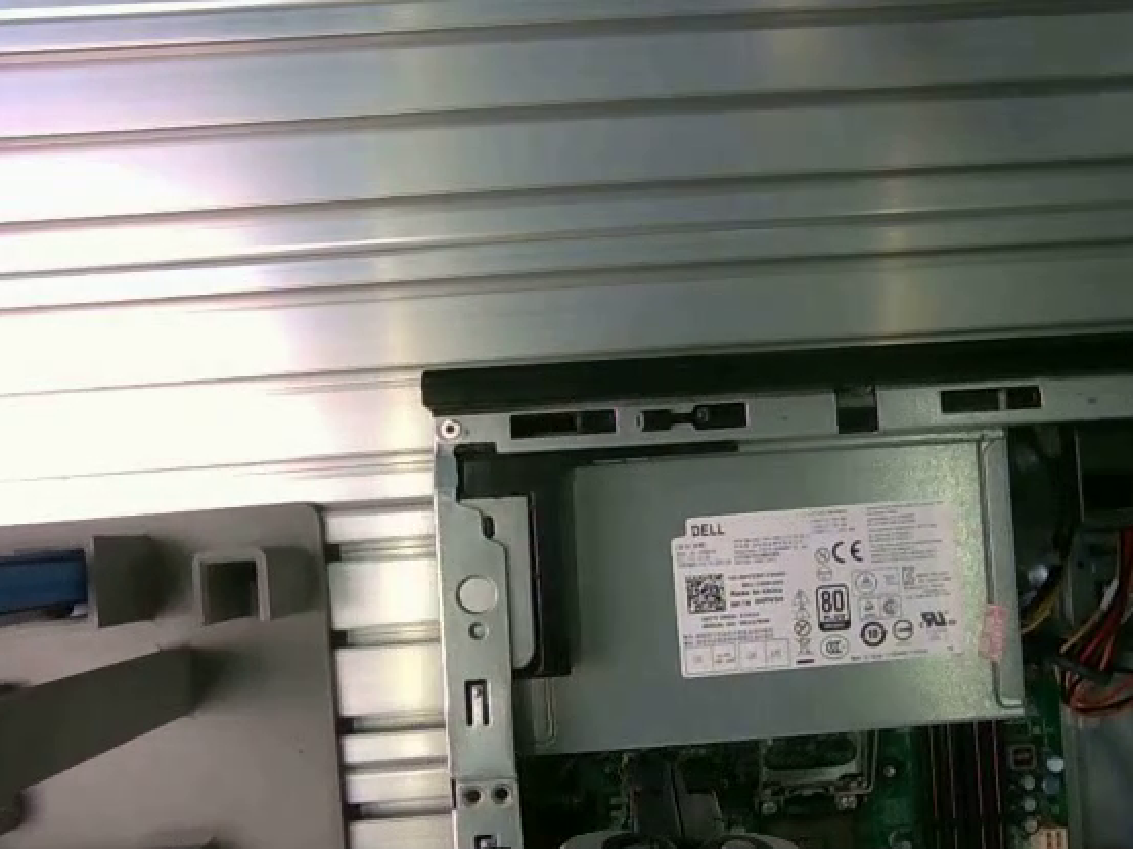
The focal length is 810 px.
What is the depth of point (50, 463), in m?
0.367
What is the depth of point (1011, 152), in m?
0.381
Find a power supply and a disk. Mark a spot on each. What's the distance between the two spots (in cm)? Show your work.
Power supply: pixel (774, 594), depth ≈ 21.6 cm
Disk: pixel (15, 586), depth ≈ 28.7 cm
Gap in the image plane ≈ 25.7 cm
Depth gap = 28.7 - 21.6 = 7.1 cm
Distance = sqrt(gap in the image plane^2 + depth gap^2) = sqrt(25.7^2 + 7.1^2) = 26.7 cm
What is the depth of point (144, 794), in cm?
35.9
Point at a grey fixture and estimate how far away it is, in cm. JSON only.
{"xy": [183, 737], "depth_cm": 36.0}
